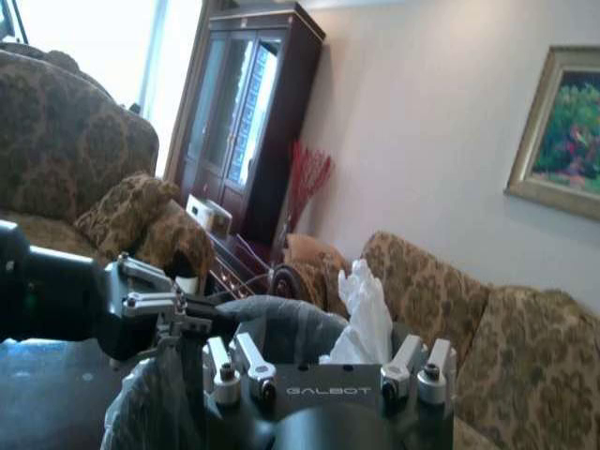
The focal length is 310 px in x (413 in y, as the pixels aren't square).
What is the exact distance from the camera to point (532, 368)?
1.39 metres

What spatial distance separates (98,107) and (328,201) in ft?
5.71

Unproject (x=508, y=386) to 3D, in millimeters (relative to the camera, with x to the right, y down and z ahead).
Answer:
(961, 550, 1416)

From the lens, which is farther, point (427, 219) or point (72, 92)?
point (427, 219)

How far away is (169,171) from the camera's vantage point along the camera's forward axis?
12.560 ft

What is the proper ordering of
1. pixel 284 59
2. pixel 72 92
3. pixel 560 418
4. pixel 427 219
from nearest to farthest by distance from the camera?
pixel 560 418, pixel 72 92, pixel 427 219, pixel 284 59

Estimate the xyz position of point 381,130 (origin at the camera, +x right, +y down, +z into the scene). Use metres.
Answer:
(0.624, -0.600, 2.448)

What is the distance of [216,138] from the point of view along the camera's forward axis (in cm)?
334.8

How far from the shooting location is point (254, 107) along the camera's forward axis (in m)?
2.97

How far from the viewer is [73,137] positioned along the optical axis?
156.8cm

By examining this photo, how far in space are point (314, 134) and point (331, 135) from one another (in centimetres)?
20.6

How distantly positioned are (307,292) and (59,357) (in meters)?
1.04

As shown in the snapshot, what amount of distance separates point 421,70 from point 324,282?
147.3 cm

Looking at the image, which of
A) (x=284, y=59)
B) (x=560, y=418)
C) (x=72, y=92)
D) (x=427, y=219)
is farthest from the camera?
(x=284, y=59)

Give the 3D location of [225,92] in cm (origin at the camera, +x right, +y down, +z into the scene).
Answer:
(-86.5, -114.8, 337.2)

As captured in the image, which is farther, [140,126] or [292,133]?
[292,133]

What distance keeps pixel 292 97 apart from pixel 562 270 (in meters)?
2.22

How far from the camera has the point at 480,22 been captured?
2.02m

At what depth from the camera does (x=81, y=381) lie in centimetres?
67.9

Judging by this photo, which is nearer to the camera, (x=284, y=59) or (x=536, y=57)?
(x=536, y=57)

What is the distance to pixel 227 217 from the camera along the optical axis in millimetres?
2594

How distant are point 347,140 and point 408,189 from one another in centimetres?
67.9

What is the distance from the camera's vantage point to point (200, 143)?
3593 mm
